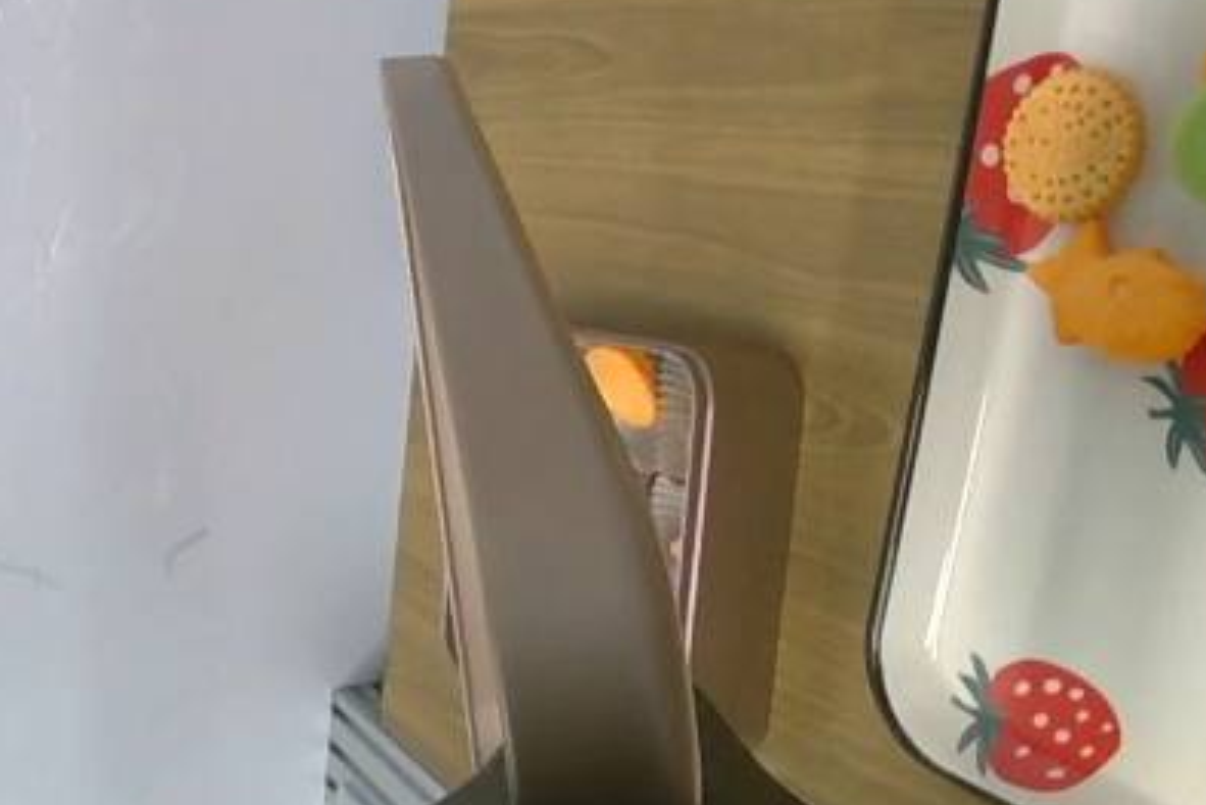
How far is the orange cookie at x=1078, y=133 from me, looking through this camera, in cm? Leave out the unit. 38.0
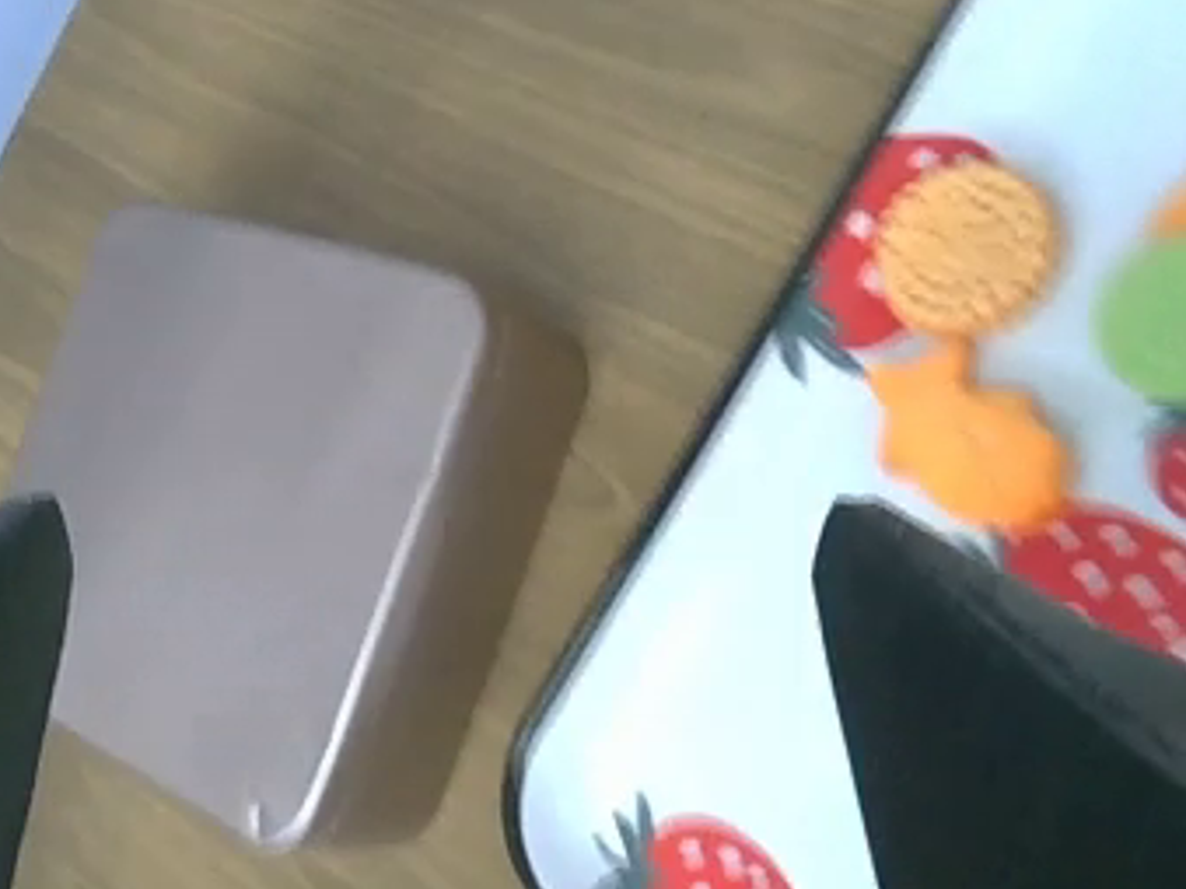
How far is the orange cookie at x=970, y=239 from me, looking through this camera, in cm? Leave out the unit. 39.7
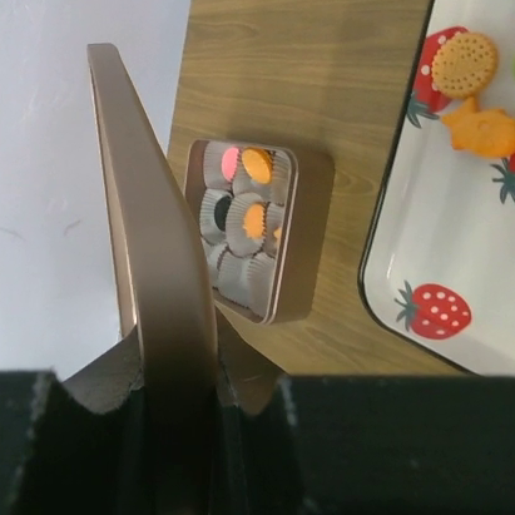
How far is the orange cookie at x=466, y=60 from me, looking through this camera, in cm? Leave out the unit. 36.5
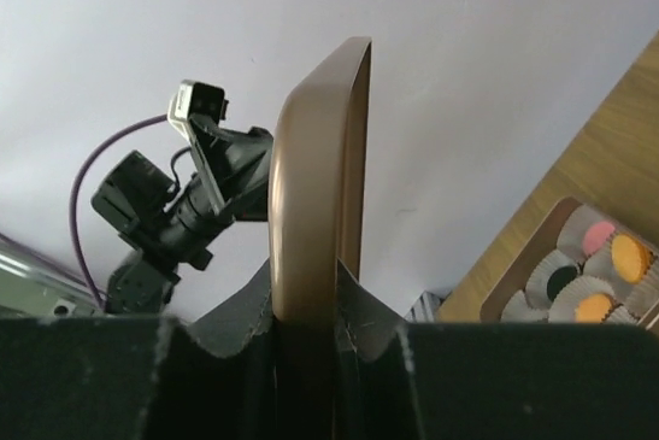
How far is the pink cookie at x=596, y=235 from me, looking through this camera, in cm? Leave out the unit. 49.2
